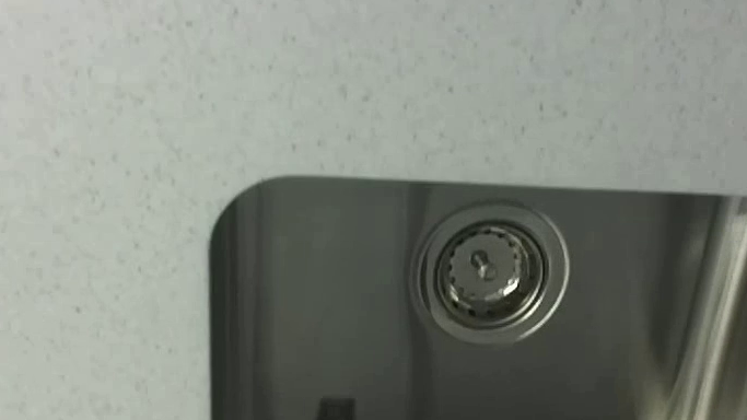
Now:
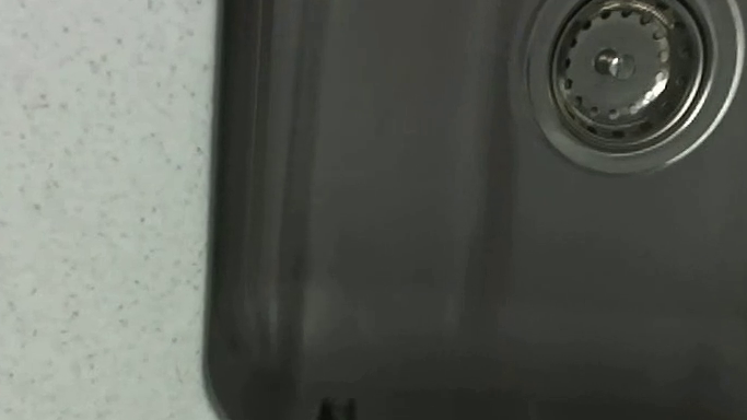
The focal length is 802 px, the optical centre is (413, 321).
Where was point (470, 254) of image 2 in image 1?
[390, 403]
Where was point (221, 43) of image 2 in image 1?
[216, 355]
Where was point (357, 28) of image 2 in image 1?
[299, 265]
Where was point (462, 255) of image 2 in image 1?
[383, 405]
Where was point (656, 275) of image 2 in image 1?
[524, 409]
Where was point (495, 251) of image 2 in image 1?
[408, 400]
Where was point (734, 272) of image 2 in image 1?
[579, 404]
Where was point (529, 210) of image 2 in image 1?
[430, 372]
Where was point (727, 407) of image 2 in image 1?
out of view
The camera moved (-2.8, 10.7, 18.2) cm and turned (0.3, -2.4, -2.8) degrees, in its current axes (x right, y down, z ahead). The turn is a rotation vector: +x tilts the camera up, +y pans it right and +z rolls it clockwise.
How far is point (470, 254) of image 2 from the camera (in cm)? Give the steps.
Match in image 1: (390, 403)
Lens distortion: small
With the camera's turn undone = (390, 403) rotated by (-0.3, 2.4, 2.8) degrees = (420, 407)
Shift in y = 407 − 254 = 153 px
Pixels from centre = 407 − 321 = 86 px
Depth = (focal length × move down − pixels from centre × move ahead) / shift = (802 × 10.7 − 86 × 18.2) / 153 = (8581.4 − 1565.2) / 153 = 7016.2 / 153 = 45.9 cm
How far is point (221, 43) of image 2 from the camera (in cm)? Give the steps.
Match in image 1: (216, 355)
Lens distortion: small
With the camera's turn undone = (216, 355) rotated by (-0.3, 2.4, 2.8) degrees = (250, 350)
Shift in y = 350 − 43 = 307 px
Pixels from centre = 350 − 321 = 29 px
Depth = (focal length × move down − pixels from centre × move ahead) / shift = (802 × 10.7 − 29 × 18.2) / 307 = (8581.4 − 527.8) / 307 = 8053.6 / 307 = 26.2 cm
